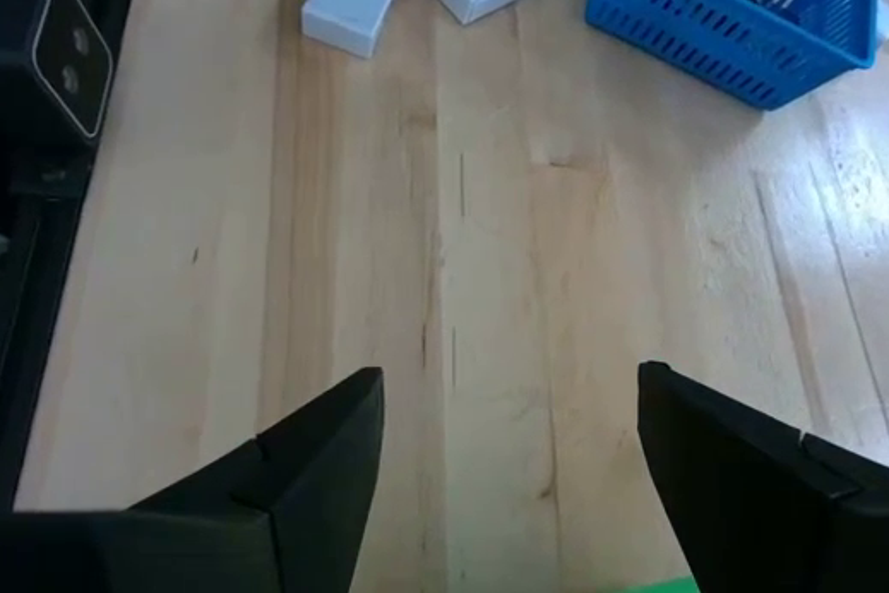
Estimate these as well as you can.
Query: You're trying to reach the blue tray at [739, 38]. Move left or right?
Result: Right.
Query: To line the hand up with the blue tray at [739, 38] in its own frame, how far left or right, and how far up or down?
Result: Right by 0.130m, then up by 0.082m.
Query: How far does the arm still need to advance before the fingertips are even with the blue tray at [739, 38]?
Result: About 0.224m.
